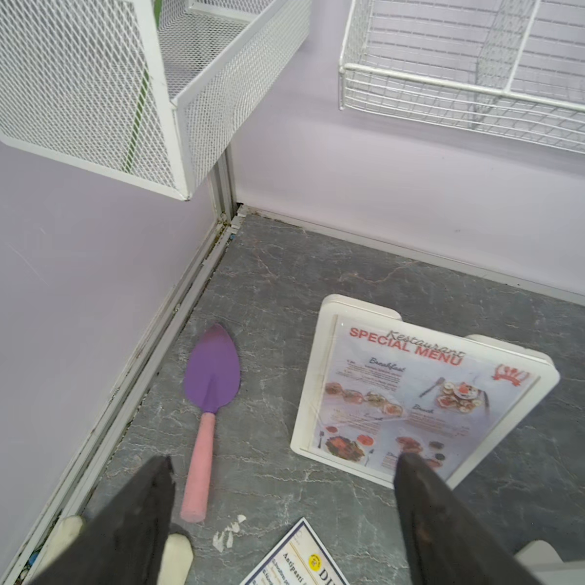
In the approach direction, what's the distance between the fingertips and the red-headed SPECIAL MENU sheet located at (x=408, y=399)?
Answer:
Around 14.8 cm.
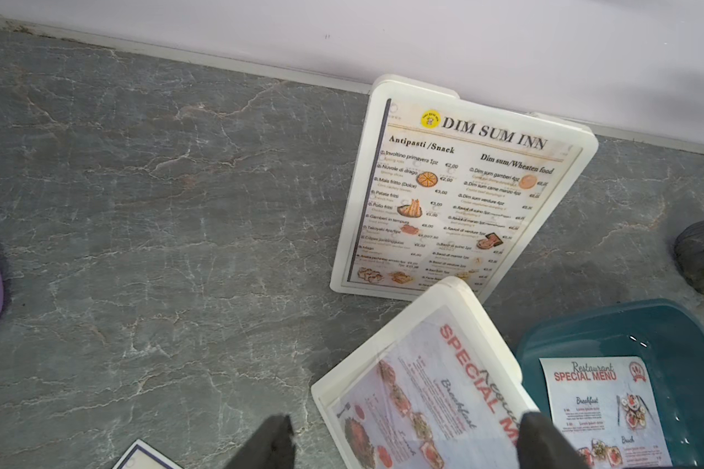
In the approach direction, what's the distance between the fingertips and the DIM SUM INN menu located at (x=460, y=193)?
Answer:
Around 21.5 cm.
